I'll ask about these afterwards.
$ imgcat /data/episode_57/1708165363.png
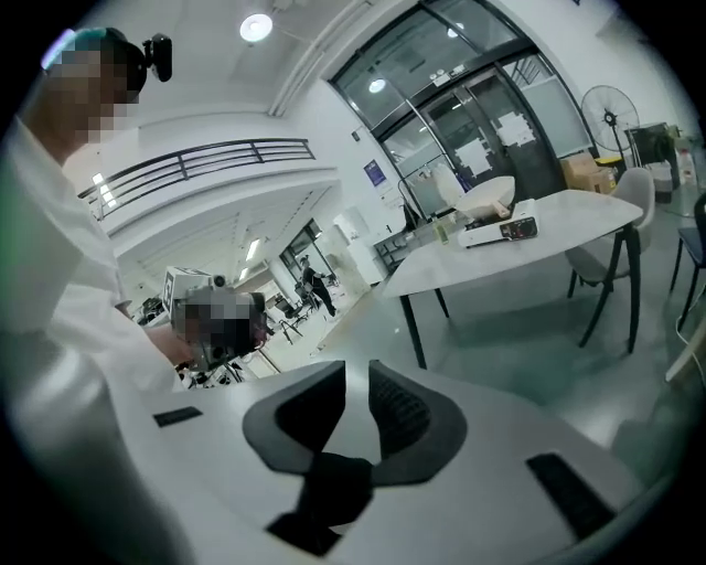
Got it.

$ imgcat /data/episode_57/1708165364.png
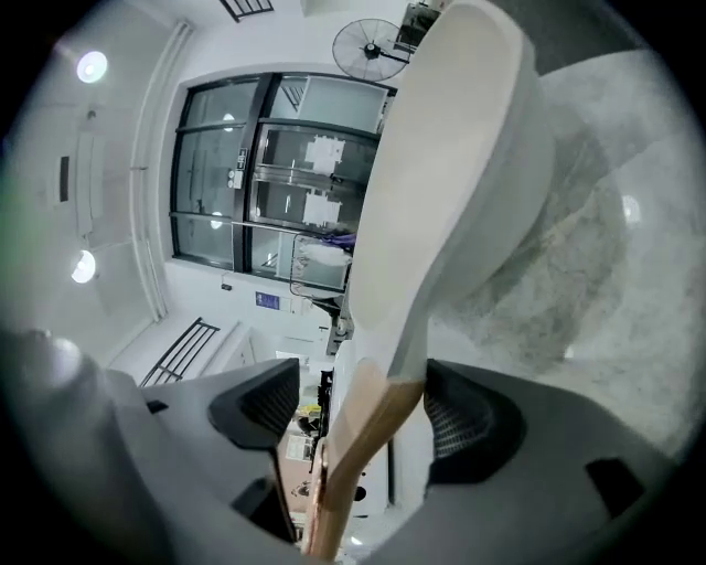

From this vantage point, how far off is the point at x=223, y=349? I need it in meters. Roughly 2.33 m from the viewpoint.
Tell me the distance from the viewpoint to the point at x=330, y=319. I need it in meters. Somewhere near 2.93 m.
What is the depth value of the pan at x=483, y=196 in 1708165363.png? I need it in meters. 0.66 m or so.
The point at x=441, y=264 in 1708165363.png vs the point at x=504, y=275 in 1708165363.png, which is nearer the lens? The point at x=441, y=264 in 1708165363.png is closest.
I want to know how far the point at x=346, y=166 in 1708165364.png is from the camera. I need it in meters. Somewhere near 2.14 m.
